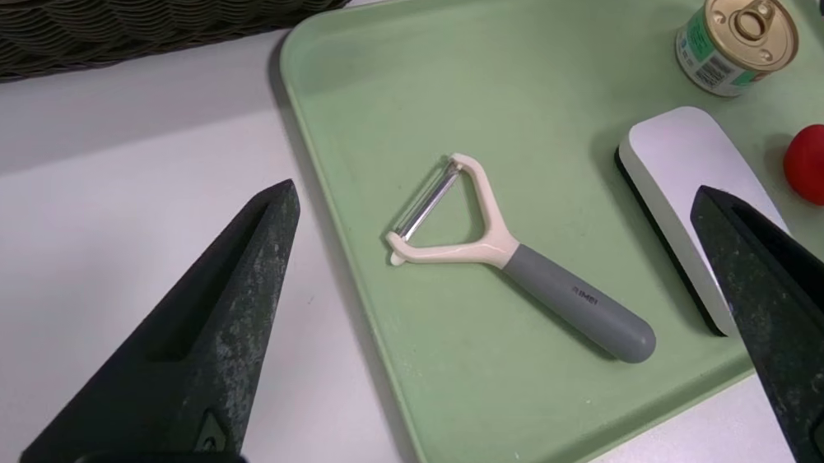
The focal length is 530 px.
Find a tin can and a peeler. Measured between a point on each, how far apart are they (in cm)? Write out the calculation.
Tin can: at (736, 40), depth ≈ 32.1 cm
Peeler: at (612, 326), depth ≈ 26.0 cm
Gap across the image ≈ 18.7 cm
Depth gap = 32.1 - 26.0 = 6.1 cm
Total distance = √(gap across the image² + depth gap²) = √(18.7² + 6.1²) = 19.7 cm
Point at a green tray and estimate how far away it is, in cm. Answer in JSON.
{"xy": [509, 71], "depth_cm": 32.3}
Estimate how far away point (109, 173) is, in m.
0.26
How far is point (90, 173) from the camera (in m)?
0.26
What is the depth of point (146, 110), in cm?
27.3
